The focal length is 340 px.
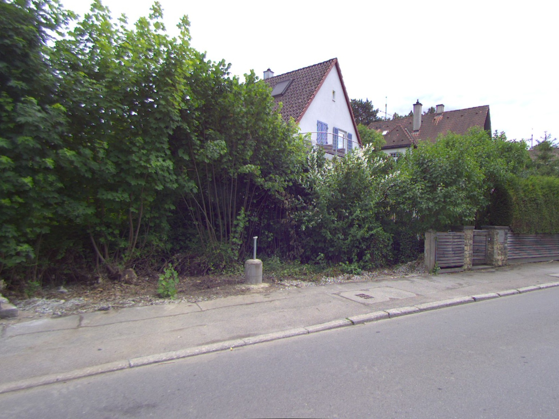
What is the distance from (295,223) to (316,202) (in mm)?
1073

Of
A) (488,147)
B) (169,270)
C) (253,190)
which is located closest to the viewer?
(169,270)

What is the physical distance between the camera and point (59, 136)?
681 centimetres

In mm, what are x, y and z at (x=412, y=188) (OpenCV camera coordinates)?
(3489, -530, 8908)

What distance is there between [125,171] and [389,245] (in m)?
7.22

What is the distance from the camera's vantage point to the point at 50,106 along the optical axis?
17.1 ft

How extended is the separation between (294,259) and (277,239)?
133 centimetres

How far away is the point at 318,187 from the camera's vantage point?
31.5 ft

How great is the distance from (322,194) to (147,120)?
4.85 metres

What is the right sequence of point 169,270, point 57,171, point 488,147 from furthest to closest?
point 488,147
point 169,270
point 57,171

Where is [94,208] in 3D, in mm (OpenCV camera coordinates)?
(-3855, -10, 7294)

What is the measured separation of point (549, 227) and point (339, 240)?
9.16m

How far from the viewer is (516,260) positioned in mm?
11574

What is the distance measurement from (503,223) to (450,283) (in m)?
4.93

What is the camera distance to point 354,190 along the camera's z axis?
9760 millimetres

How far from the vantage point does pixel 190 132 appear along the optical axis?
7649 millimetres

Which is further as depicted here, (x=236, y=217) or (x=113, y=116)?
(x=236, y=217)

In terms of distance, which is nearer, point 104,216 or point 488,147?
point 104,216

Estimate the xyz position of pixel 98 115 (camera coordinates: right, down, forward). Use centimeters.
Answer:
(-338, -170, 656)

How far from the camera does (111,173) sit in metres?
7.09

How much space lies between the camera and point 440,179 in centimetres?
926

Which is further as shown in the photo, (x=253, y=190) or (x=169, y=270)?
(x=253, y=190)

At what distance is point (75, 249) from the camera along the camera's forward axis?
24.7 feet
